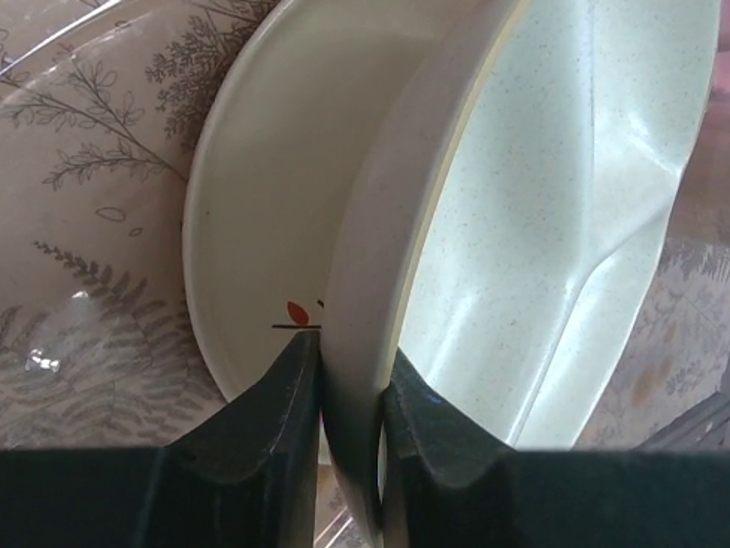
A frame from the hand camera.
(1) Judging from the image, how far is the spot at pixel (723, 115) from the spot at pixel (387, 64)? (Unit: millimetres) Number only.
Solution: 236
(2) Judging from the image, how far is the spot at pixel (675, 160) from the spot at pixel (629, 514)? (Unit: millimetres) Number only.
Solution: 234
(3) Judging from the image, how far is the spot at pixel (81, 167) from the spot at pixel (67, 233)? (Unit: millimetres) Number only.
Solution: 19
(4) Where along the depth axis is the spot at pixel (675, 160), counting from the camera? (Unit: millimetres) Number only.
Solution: 231
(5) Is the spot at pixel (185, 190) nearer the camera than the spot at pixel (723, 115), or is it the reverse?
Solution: spot at pixel (185, 190)
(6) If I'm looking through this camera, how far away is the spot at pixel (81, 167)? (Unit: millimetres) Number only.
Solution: 164
